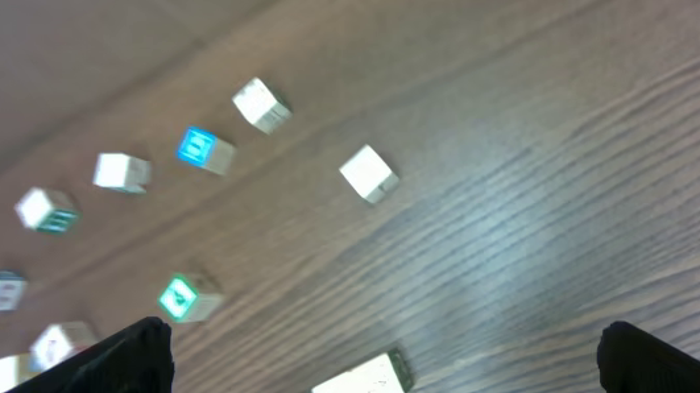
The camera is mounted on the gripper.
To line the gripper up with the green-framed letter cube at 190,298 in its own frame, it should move 6.5 inches to the left and 6.0 inches down.
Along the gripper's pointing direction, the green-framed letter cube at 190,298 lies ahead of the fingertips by 7.8 inches.
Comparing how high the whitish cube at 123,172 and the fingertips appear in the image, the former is higher.
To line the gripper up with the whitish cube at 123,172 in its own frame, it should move 9.9 inches to the left and 3.1 inches down.
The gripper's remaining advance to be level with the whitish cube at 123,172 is 11.2 inches.
